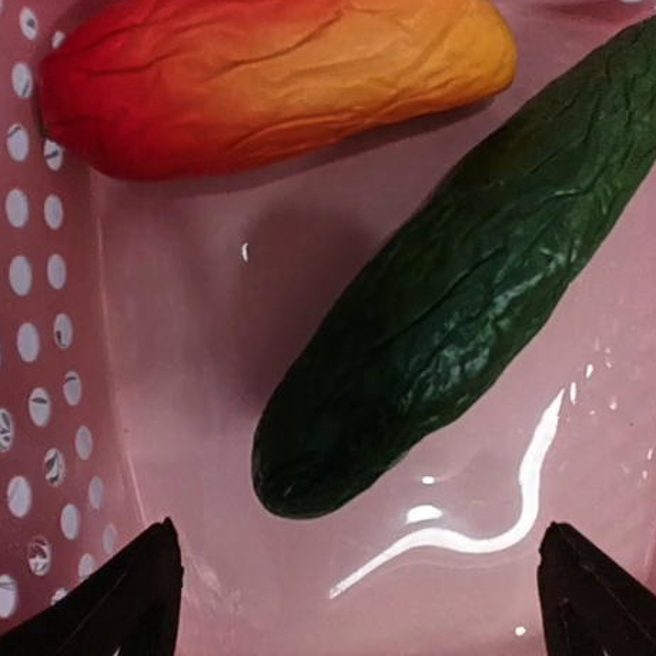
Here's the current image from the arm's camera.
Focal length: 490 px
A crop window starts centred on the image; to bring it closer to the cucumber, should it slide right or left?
Right

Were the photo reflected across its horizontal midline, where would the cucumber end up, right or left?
Right

